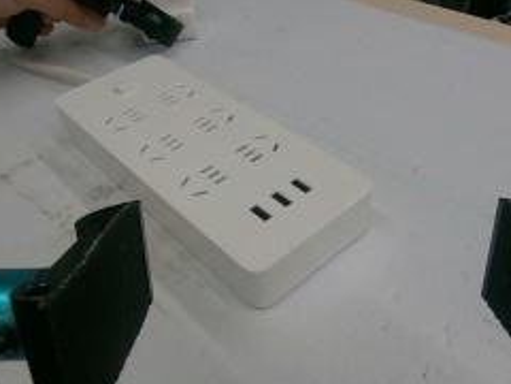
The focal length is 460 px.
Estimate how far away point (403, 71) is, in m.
0.369
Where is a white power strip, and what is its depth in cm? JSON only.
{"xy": [260, 203], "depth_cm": 23.4}
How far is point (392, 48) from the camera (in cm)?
39.5
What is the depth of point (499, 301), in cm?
10.9
